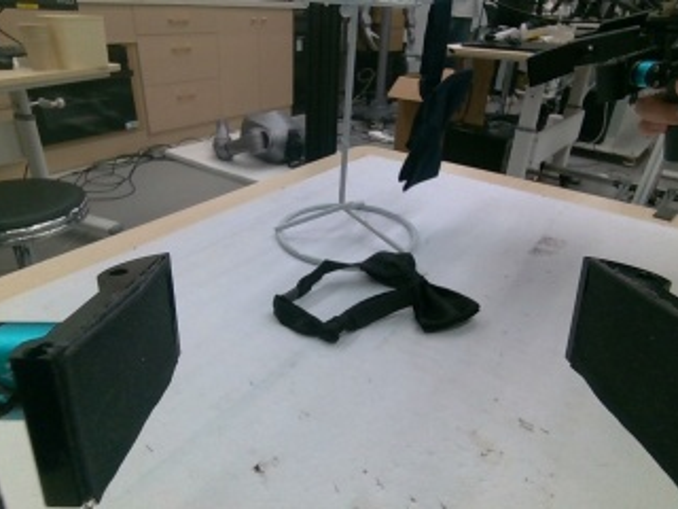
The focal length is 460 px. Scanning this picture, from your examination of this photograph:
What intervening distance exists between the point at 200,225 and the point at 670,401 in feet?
1.423

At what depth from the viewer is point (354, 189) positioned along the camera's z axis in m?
0.562

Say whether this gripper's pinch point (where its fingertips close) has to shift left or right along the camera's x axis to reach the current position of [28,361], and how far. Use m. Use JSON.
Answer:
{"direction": "left", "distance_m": 0.044}

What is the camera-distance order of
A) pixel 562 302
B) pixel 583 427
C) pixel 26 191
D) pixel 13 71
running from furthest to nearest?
pixel 13 71, pixel 26 191, pixel 562 302, pixel 583 427

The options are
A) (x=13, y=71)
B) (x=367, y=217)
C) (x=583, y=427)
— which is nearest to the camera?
(x=583, y=427)

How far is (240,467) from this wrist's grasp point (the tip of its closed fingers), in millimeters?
157

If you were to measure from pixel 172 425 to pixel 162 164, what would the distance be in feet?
8.294

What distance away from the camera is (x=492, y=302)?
1.191 feet

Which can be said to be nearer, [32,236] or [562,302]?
[562,302]

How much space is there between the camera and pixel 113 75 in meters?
2.461

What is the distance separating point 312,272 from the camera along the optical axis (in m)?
0.358

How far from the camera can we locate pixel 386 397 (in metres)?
0.270

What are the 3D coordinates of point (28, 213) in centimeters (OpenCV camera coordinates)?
(-68.0, -9.1, 98.3)

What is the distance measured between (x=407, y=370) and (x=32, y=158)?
6.154ft

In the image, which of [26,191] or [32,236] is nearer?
[32,236]

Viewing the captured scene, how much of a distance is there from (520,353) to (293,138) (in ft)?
7.396

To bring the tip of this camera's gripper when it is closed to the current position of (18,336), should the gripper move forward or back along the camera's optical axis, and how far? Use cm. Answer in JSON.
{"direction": "back", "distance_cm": 5.0}

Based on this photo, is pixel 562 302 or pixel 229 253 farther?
pixel 229 253

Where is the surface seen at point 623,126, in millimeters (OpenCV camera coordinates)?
(1986, -894, 3239)

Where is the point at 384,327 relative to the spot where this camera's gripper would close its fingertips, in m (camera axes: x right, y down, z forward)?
(0.026, 0.044, 0.213)

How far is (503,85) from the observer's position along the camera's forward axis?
10.044ft

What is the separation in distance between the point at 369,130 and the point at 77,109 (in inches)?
72.93

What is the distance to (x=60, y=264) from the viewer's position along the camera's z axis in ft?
1.336

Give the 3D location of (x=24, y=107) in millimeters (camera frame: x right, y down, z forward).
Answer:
(-1134, -531, 1614)

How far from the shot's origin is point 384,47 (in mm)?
3440

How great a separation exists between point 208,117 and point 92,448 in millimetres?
3151

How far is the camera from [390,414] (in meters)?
0.258
